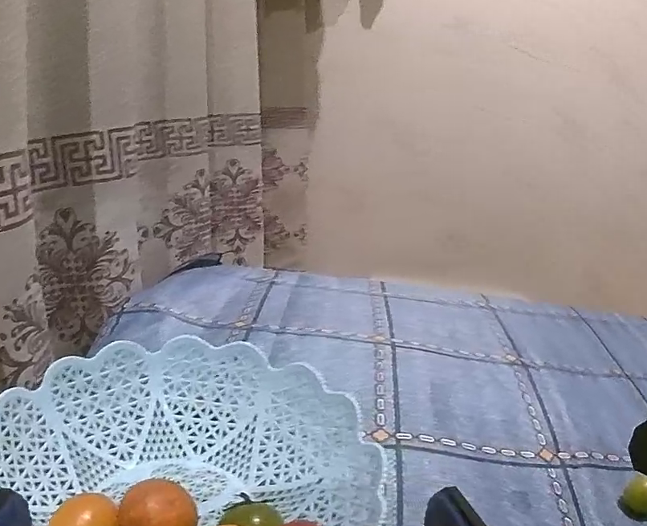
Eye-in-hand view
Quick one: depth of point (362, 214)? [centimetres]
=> About 120.7 cm.
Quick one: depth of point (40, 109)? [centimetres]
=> About 36.9 cm.
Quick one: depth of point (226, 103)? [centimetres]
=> About 70.1 cm.
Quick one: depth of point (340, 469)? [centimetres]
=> About 24.0 cm.
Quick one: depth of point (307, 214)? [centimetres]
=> About 121.9 cm.
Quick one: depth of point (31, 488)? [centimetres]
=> About 21.3 cm.
